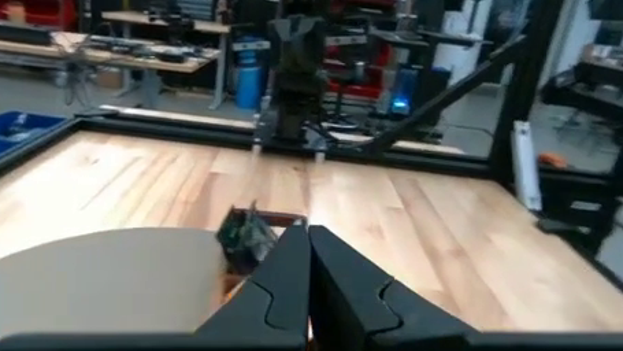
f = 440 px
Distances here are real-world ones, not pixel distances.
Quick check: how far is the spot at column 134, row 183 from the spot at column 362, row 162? 13.2 in.
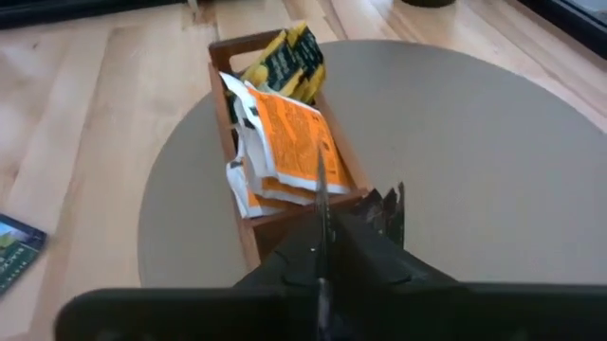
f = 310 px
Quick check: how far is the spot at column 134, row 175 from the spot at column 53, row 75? 8.0 in.
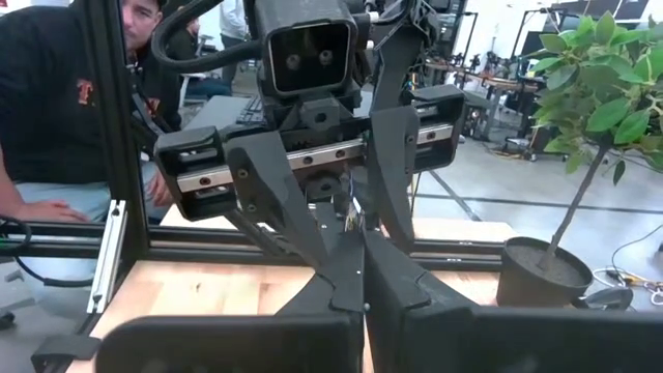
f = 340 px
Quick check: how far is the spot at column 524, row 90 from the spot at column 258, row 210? 209.5 in.
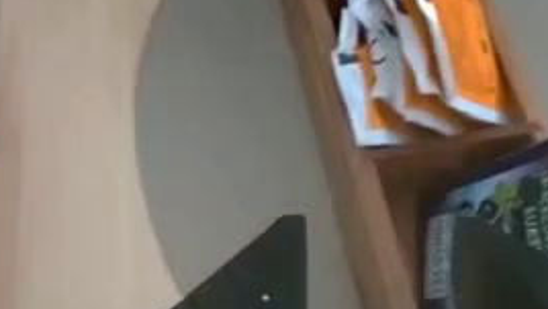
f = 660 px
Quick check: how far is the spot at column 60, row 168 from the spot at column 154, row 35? 3.0 in.
